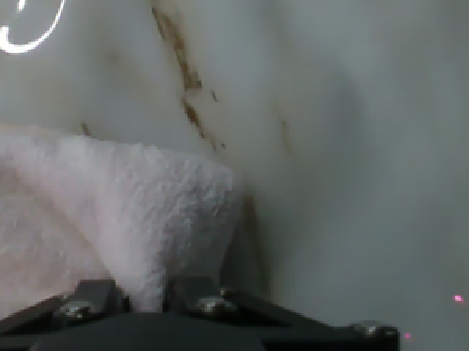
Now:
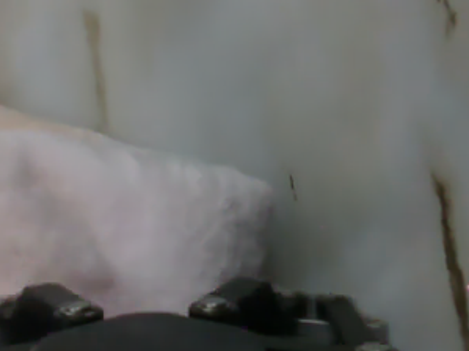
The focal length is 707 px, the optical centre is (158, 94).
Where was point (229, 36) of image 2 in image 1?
[398, 203]
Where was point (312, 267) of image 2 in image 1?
out of view
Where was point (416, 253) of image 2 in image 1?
out of view
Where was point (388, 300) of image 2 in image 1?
out of view
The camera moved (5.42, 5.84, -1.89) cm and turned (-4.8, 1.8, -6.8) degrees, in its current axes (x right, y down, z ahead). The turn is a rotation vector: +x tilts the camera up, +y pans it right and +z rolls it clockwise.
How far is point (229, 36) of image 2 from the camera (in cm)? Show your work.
In image 1: (398, 203)
Lens distortion: small
Without the rotation = (398, 203) rotated by (4.8, -1.8, 6.8) degrees = (360, 168)
Shift in y = 168 - 36 = 132 px
Pixels from centre = 168 - 94 = 74 px
Depth = (focal length * move down - pixels from centre * move ahead) / shift = (707 * 5.84 - 74 * (-1.89)) / 132 = (4128.88 - (-139.86)) / 132 = 4268.74 / 132 = 32.3 cm
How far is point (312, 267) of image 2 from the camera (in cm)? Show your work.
In image 1: out of view, so can't triangulate
Depth by eye: about 32.4 cm
